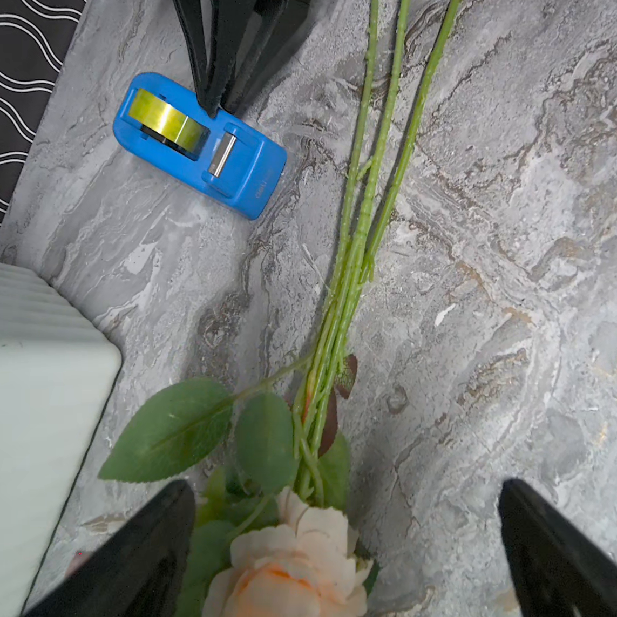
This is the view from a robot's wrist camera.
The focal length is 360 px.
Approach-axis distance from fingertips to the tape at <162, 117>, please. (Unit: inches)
6.6 in

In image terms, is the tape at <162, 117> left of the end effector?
Yes

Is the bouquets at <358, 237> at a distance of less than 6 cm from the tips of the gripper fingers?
No

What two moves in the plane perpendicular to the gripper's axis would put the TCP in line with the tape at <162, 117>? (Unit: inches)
4.4 in to the left, 2.8 in up

